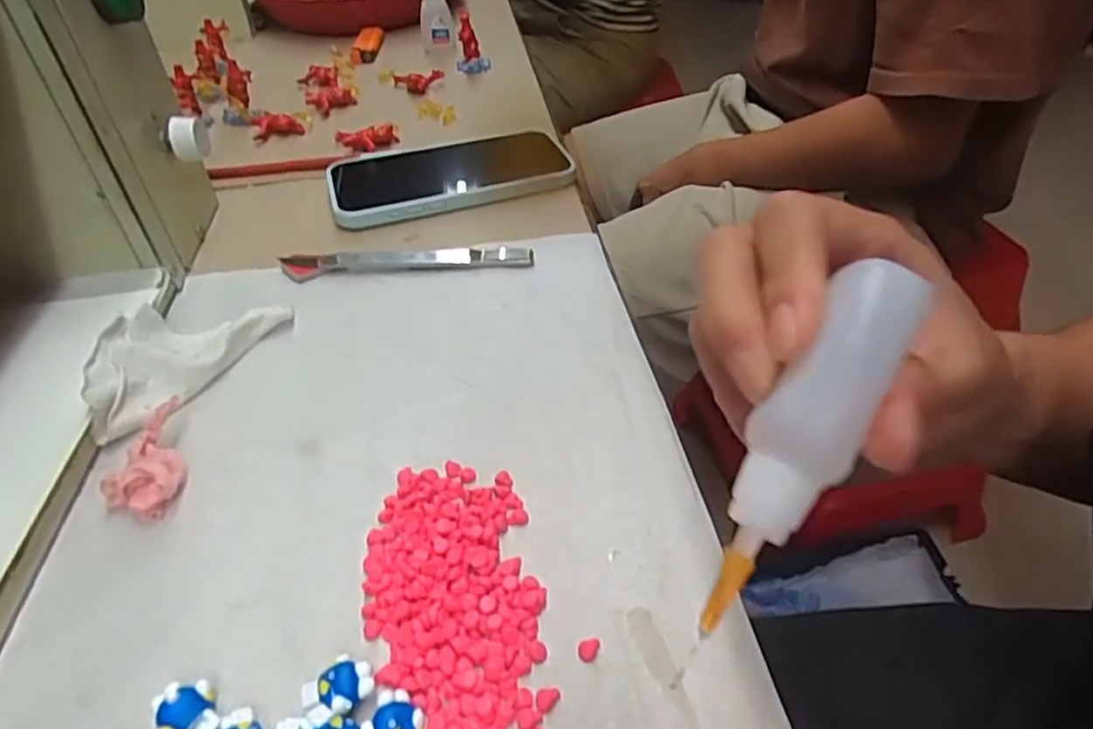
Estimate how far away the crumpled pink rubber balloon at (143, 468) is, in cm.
28.7
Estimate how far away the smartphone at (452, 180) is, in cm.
48.8
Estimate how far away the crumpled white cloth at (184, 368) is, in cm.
33.5
